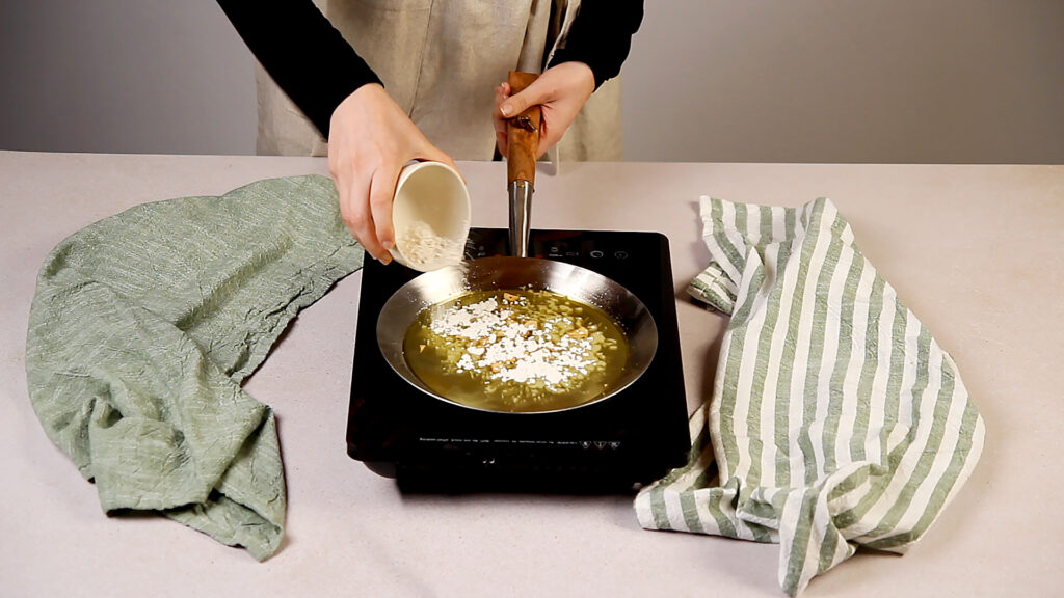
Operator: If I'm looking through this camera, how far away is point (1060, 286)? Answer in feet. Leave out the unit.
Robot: 4.9
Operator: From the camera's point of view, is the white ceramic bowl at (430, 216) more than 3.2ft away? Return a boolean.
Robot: True
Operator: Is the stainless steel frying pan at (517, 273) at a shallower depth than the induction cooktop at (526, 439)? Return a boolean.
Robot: False
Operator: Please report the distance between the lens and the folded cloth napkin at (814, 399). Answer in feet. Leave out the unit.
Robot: 4.3
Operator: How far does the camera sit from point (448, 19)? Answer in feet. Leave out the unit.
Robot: 5.6
